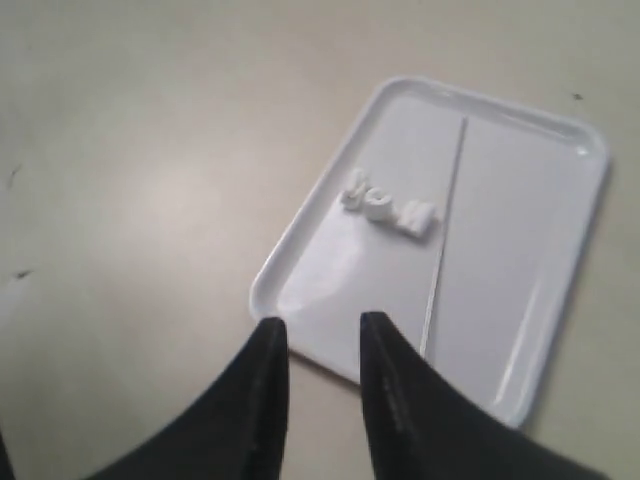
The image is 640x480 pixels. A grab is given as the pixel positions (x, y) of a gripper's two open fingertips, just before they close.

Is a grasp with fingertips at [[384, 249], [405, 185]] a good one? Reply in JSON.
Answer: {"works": true}

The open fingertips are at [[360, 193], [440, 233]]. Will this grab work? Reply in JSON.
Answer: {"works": true}

